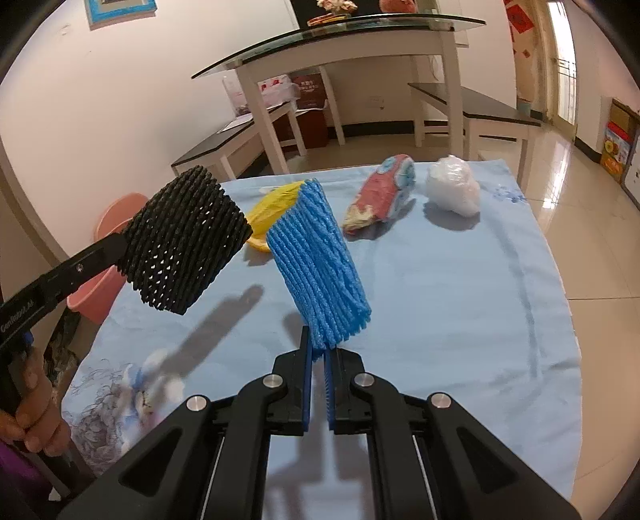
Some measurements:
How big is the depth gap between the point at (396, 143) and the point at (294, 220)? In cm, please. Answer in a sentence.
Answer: In this image, the point at (396, 143) is behind the point at (294, 220) by roughly 134.3 centimetres.
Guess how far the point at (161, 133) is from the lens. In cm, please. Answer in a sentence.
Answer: Looking through the camera, the point at (161, 133) is about 85.1 centimetres away.
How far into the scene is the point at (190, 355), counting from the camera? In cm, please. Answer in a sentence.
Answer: The point at (190, 355) lies at roughly 18.9 centimetres from the camera.
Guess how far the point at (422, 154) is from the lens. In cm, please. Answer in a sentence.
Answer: The distance from the camera to the point at (422, 154) is 130.5 centimetres.
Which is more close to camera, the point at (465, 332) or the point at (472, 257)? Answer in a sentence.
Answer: For the point at (465, 332) versus the point at (472, 257), closer to the camera is the point at (465, 332).
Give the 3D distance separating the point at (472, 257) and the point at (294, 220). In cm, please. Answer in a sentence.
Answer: The point at (294, 220) lies at a distance from the point at (472, 257) of about 15.4 centimetres.
